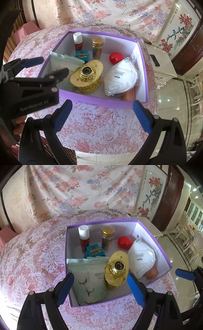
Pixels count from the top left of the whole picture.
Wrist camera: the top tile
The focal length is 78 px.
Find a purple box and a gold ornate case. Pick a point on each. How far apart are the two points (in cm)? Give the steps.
Purple box: pixel (88, 98), depth ≈ 15.8 cm
Gold ornate case: pixel (87, 77), depth ≈ 21.2 cm
Difference in the image plane ≈ 4.5 cm
Depth difference = 21.2 - 15.8 = 5.4 cm
Distance = √(difference in the image plane² + depth difference²) = √(4.5² + 5.4²) = 7.0 cm
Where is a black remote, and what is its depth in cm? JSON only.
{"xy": [154, 60], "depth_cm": 73.3}
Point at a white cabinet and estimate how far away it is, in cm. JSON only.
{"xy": [163, 71], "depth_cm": 69.3}
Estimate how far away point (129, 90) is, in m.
0.22
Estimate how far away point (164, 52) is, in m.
0.87
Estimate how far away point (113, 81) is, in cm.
24.2
